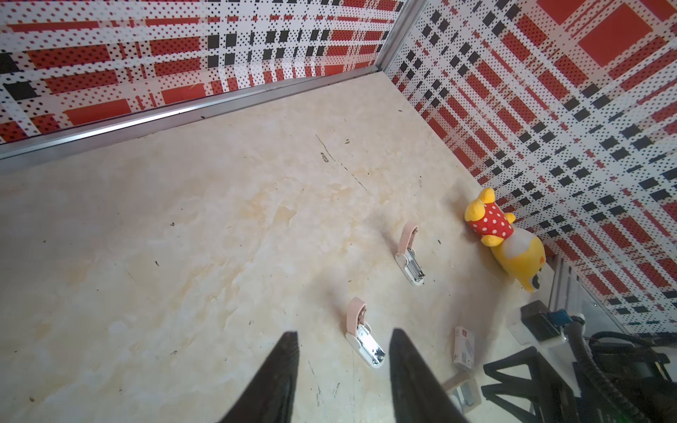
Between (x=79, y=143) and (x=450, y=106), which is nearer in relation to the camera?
(x=79, y=143)

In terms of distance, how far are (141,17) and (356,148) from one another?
0.366 meters

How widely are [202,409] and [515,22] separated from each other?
0.831 metres

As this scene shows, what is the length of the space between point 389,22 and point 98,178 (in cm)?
69.3

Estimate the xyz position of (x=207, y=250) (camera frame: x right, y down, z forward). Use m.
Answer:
(-0.177, 0.051, 0.310)

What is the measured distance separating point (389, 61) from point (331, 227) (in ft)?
1.908

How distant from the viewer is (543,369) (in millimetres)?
304

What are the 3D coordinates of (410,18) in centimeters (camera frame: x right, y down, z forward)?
(17.8, -47.9, 64.3)

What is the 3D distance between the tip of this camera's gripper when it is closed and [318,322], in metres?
0.256

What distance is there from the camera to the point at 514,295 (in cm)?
52.4

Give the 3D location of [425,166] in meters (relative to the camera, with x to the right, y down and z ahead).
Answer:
(0.199, -0.096, 0.589)

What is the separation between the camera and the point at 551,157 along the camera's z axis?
590mm

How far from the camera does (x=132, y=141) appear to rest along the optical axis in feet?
1.077

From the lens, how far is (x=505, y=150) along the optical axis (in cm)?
64.7

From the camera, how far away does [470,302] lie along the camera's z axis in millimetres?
461

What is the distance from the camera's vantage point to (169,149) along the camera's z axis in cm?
34.4

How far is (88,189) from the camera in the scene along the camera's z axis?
284 millimetres

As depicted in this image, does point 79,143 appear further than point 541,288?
No

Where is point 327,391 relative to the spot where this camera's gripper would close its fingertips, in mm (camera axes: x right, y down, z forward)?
(-20, 163, 204)

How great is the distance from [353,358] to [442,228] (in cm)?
31.7

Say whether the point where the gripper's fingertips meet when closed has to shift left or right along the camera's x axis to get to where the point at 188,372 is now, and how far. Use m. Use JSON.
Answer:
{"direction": "left", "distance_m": 0.165}

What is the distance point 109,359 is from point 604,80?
2.891ft

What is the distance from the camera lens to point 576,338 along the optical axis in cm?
27.4

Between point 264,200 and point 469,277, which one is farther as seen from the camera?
point 469,277

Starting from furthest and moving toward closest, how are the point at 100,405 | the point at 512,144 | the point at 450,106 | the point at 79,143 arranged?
the point at 450,106
the point at 512,144
the point at 79,143
the point at 100,405

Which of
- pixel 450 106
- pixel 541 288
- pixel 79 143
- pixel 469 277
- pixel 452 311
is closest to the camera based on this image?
pixel 79 143

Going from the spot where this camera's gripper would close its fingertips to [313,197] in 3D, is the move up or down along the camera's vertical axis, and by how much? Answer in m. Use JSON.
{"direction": "up", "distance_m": 0.070}
